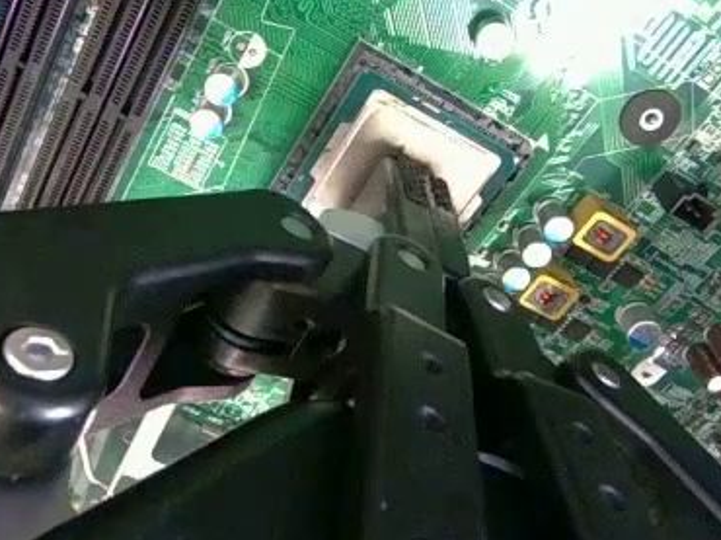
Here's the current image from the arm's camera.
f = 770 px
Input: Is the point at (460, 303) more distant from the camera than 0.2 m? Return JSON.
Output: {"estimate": false}
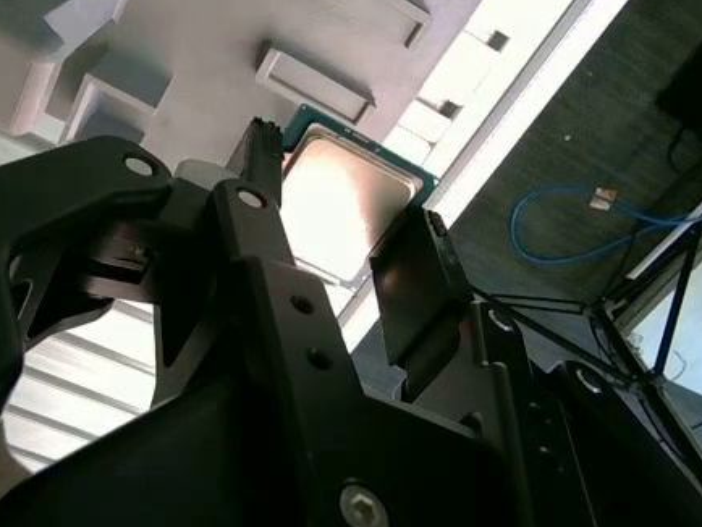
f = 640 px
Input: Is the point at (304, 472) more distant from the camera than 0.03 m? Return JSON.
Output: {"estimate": true}
